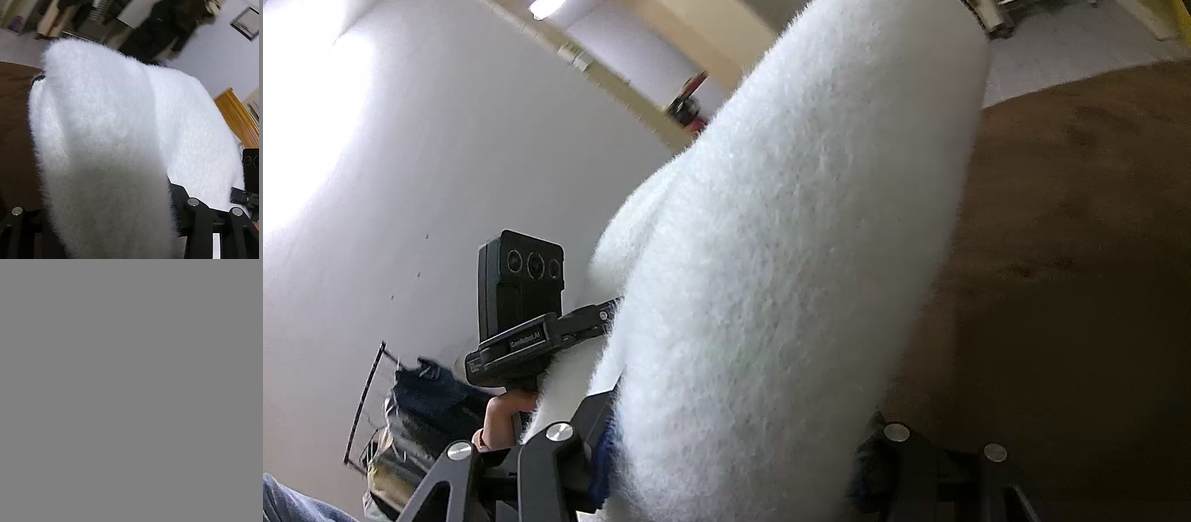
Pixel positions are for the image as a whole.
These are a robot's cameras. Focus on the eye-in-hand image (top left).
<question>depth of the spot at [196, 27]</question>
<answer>1532mm.</answer>
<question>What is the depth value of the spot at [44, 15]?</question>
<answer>1133mm.</answer>
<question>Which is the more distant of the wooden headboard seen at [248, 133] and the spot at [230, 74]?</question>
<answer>The spot at [230, 74].</answer>
